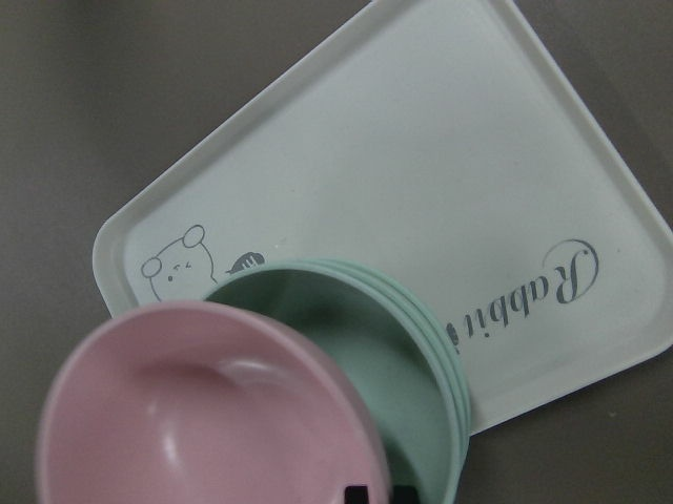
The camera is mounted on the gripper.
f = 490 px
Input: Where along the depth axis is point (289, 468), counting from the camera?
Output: 197 mm
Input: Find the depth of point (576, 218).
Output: 234 mm
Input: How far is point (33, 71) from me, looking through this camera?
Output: 366 mm
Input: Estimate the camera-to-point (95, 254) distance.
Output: 338 mm
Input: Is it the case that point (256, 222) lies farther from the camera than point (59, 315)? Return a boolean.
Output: False
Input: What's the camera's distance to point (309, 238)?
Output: 286 mm
